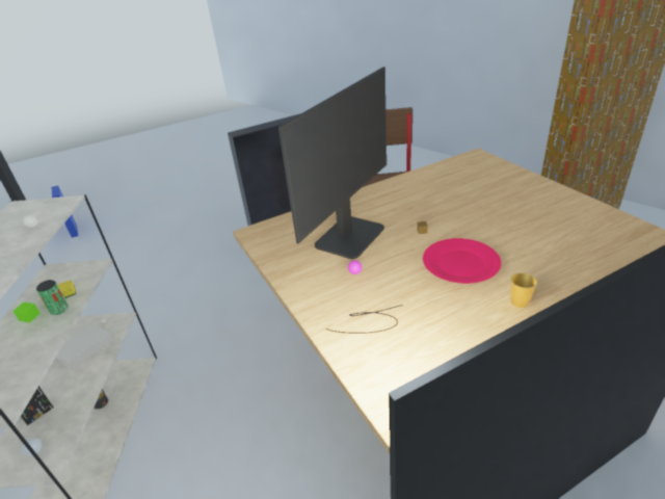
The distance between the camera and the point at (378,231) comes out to 1.6 metres.
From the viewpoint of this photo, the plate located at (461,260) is 1.4 metres away.
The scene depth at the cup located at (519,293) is 1.2 metres.
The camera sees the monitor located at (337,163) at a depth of 1.4 metres.
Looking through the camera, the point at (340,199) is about 1.5 metres away.
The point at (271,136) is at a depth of 2.6 metres.
